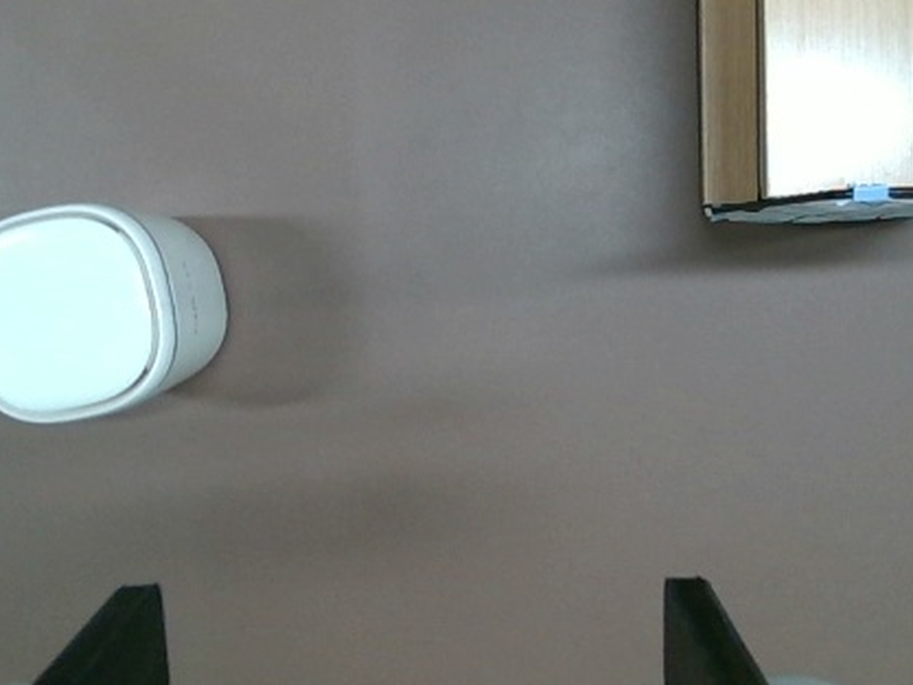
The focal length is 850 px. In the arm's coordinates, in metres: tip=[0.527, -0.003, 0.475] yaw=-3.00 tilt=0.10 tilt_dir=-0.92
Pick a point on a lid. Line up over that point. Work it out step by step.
Lid: at (55, 314)
Going straight down, the gripper lands at: (497, 326)
Error right in the picture ≈ -0.264 m
Error up in the picture ≈ 0.026 m
Picture right, in the arm's axes = (cos(yaw), sin(yaw)) = (cos(-3.00), sin(-3.00)) = (-0.990, -0.141)
Picture up, in the arm's axes = (-sin(yaw), cos(yaw)) = (0.141, -0.990)
Move = error right × picture right + error up × picture up = -0.264 × (-0.990, -0.141) + 0.026 × (0.141, -0.990) = (0.265, 0.011) m
Goal = tip + move = (0.527, -0.003) + (0.265, 0.011) = (0.792, 0.008) m
Distance to move = √(0.265² + 0.011²) = 0.265 m
Lined up before the move (within 0.02 m)? 0.265 ≥ 0.02, so no
